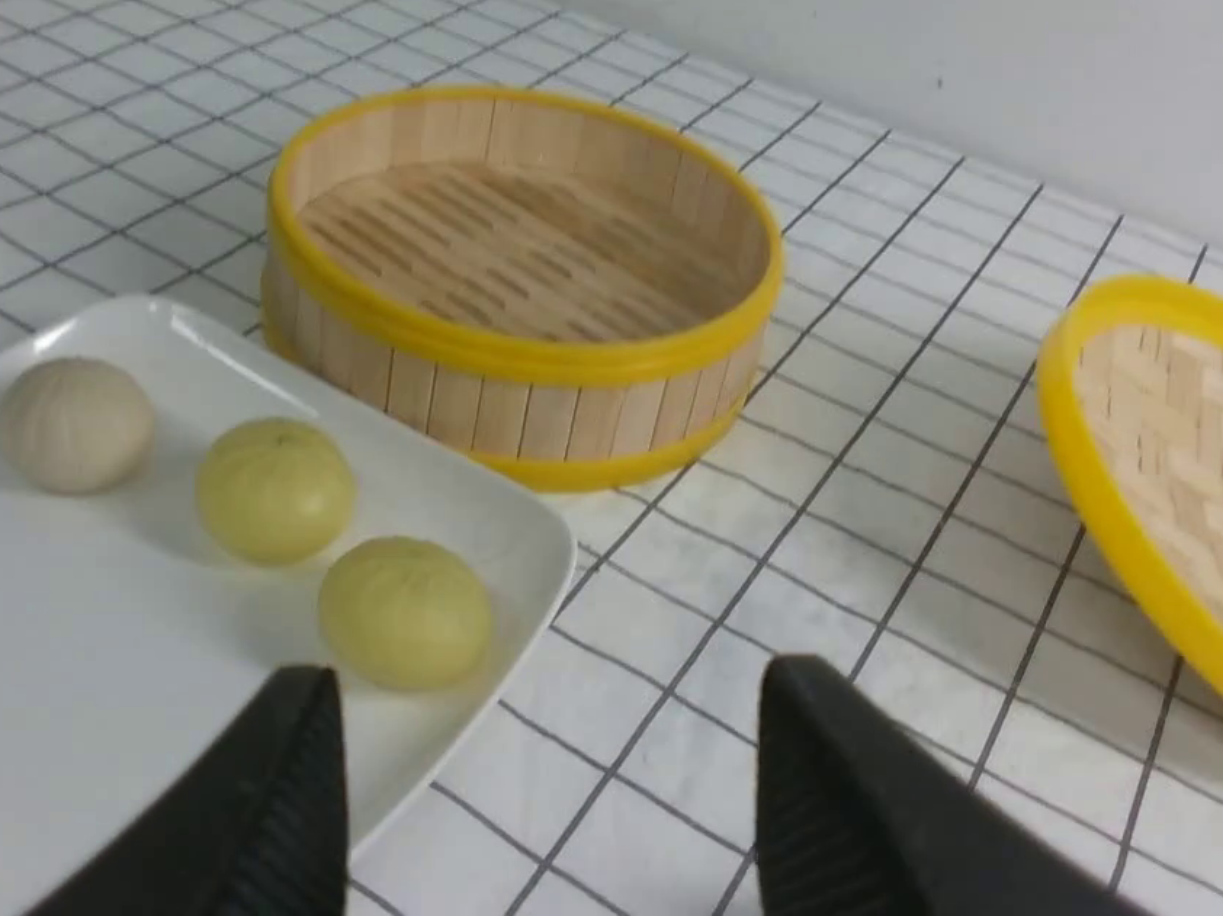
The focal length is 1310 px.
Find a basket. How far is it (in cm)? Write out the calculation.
Pixel: (522, 275)
Edge pixels: (270, 209), (759, 353)
Apparent size = √((759 − 270)² + (353 − 209)²) = 510 px
Real size ≈ 20.7 cm
Depth = focal length × real size / apparent size = 1310 × 20.7 / 510 = 53.2 cm
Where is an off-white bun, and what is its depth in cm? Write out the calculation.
Pixel: (77, 417)
Edge pixels: (23, 373), (126, 476)
Apparent size = √((126 − 23)² + (476 − 373)²) = 146 px
Real size ≈ 5.2 cm
Depth = focal length × real size / apparent size = 1310 × 5.2 / 146 = 46.7 cm
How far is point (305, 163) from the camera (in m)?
0.590
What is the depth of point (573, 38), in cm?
87.4
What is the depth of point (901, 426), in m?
0.582
